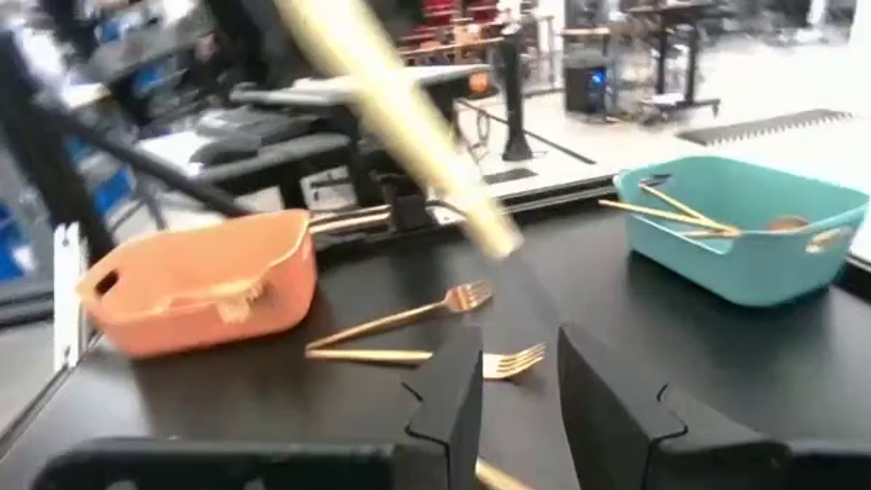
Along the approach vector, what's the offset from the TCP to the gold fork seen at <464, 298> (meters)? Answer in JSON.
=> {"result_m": 0.341}
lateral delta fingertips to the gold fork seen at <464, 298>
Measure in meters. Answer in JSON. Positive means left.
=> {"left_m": 0.022}
